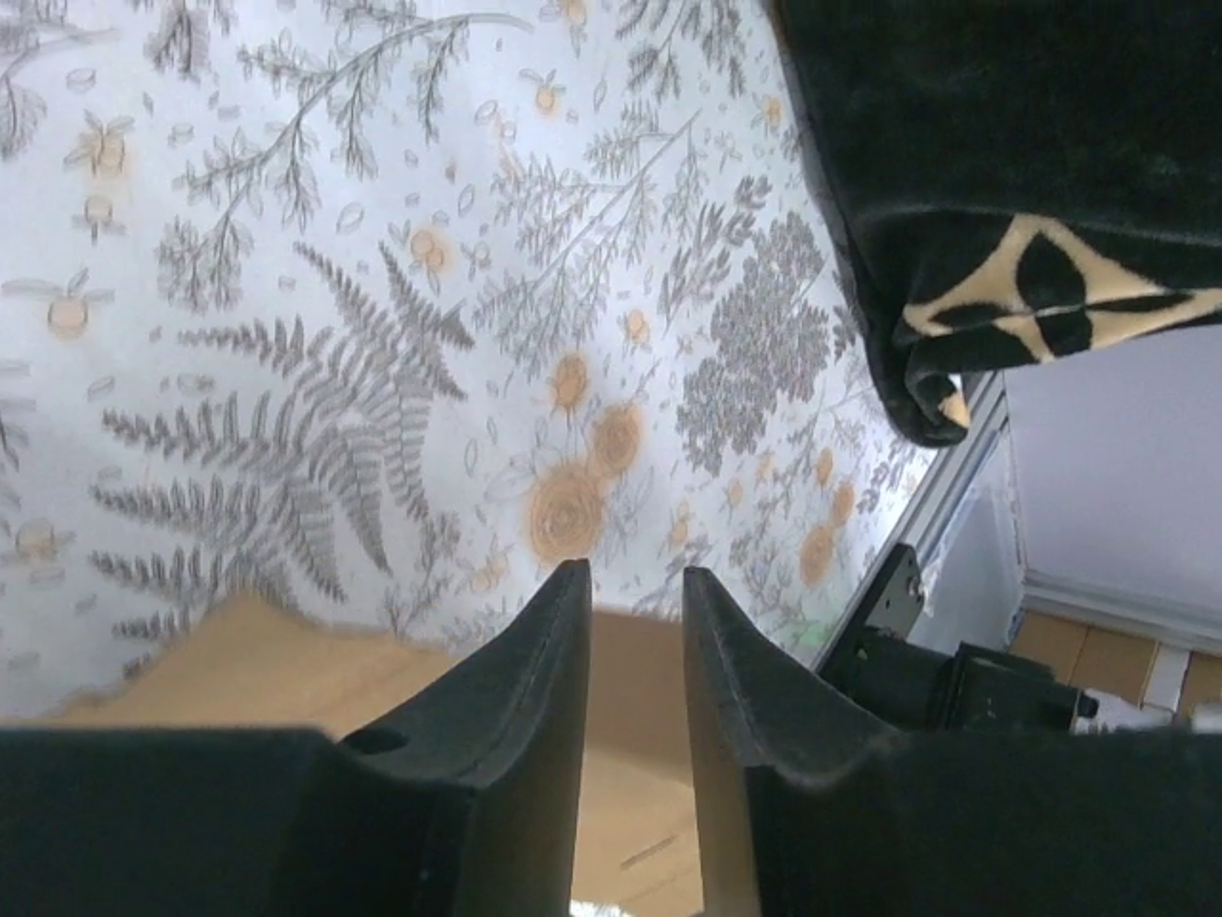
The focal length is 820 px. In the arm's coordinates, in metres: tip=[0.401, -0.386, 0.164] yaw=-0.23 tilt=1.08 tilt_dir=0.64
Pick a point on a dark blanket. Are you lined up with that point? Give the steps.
Dark blanket: at (1121, 170)
Spot straight below the gripper: (257, 484)
Gap right in the image ≈ 0.315 m
Gap up in the image ≈ 0.121 m
Image right, in the arm's axes = (cos(yaw), sin(yaw)) = (cos(-0.23), sin(-0.23)) = (0.974, -0.228)
Image up, in the arm's axes = (-sin(yaw), cos(yaw)) = (0.228, 0.974)
Move = gap right × image right + gap up × image up = 0.315 × (0.974, -0.228) + 0.121 × (0.228, 0.974) = (0.334, 0.046) m
Goal = tip + move = (0.401, -0.386) + (0.334, 0.046) = (0.735, -0.340) m
Length of the move = √(0.334² + 0.046²) = 0.337 m
Lined up (within 0.02 m)? 0.337 ≥ 0.02, so no
